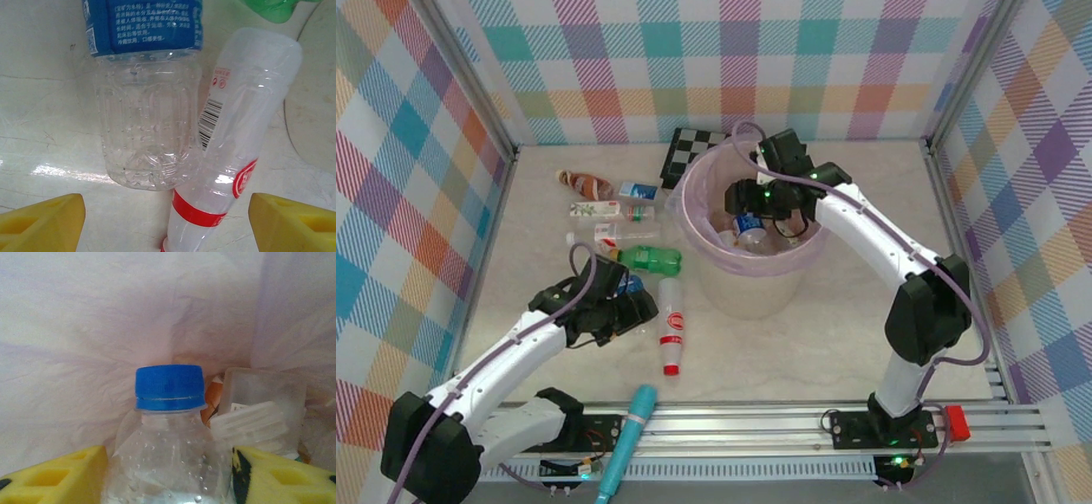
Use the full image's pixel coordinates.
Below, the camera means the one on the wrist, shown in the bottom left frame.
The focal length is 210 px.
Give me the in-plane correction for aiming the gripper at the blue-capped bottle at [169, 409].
right: 0.000 m, up: 0.022 m
